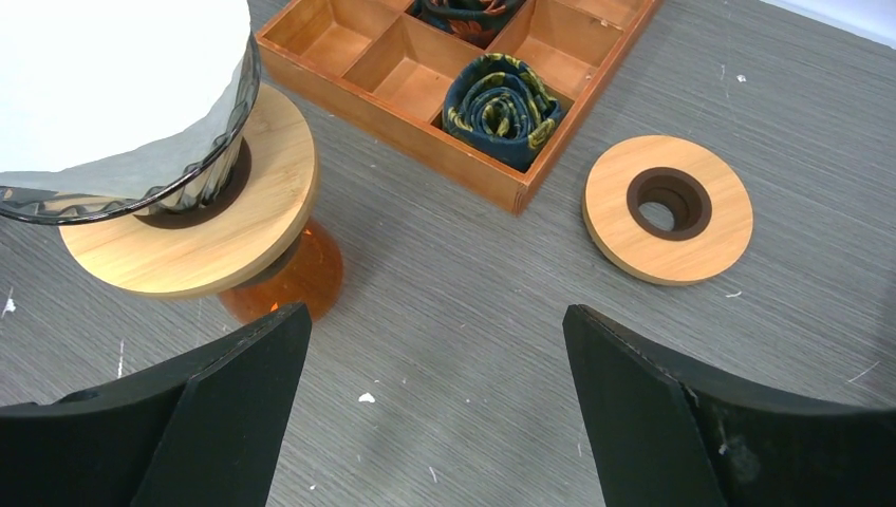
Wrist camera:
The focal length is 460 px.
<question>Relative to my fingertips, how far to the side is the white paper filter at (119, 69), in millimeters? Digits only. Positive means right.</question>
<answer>-98</answer>
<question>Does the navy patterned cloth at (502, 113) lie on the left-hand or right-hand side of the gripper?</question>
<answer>right</answer>
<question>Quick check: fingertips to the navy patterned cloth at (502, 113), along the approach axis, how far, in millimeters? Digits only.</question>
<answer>233</answer>
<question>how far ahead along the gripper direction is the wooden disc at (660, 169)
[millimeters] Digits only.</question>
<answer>188</answer>
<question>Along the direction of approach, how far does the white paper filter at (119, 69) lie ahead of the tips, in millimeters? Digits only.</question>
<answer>55</answer>
